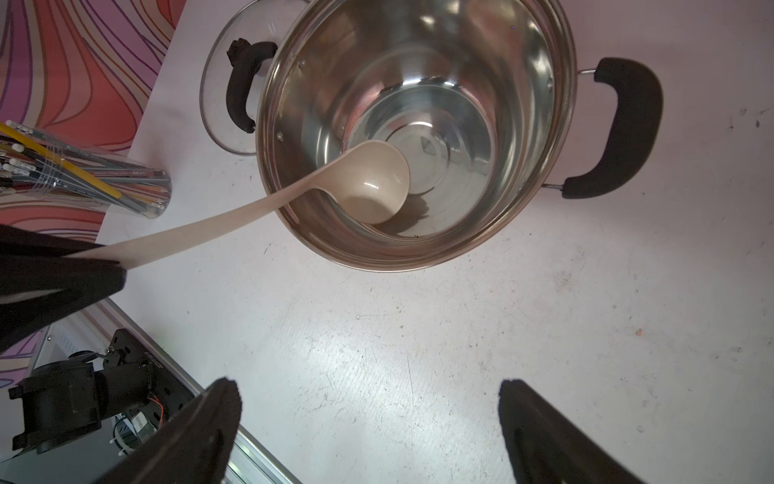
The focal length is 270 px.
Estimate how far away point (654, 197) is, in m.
0.25
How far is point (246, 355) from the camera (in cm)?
38.6
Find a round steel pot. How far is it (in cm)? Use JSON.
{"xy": [447, 78], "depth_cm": 31.0}
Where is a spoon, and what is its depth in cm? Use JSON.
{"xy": [367, 178], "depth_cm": 27.7}
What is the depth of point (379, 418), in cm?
31.7
